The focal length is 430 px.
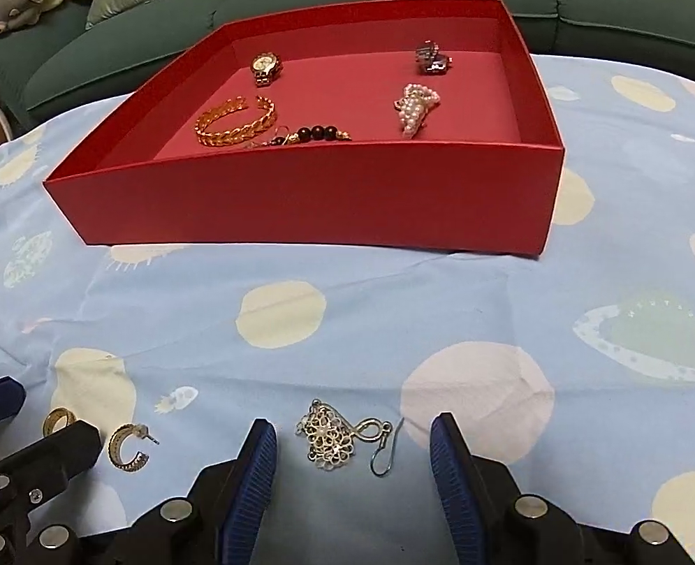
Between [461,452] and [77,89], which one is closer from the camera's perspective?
[461,452]

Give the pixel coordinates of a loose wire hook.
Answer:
(384,445)

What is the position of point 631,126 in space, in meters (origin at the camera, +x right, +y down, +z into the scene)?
(0.176, -0.101, 0.213)

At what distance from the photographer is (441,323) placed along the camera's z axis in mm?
146

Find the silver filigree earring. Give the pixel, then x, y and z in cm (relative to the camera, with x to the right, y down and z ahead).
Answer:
[331,438], at (-0.5, 4.7, 12.5)

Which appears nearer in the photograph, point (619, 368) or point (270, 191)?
point (619, 368)

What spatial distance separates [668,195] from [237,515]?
0.749 ft

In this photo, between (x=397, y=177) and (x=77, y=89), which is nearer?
(x=397, y=177)

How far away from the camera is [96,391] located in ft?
0.49

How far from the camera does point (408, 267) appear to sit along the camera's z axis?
6.47 inches

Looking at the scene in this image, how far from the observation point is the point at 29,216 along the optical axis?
0.885ft

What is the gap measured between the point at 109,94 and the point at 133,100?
2.891ft

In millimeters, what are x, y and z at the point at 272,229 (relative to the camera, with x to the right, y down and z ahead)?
(-32, -22, 178)

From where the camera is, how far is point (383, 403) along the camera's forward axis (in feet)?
0.43

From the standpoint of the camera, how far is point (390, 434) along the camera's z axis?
0.404 feet

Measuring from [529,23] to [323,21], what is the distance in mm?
574

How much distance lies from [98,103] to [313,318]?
42.3 centimetres

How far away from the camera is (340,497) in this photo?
0.11 meters

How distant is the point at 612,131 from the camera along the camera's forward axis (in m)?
0.21
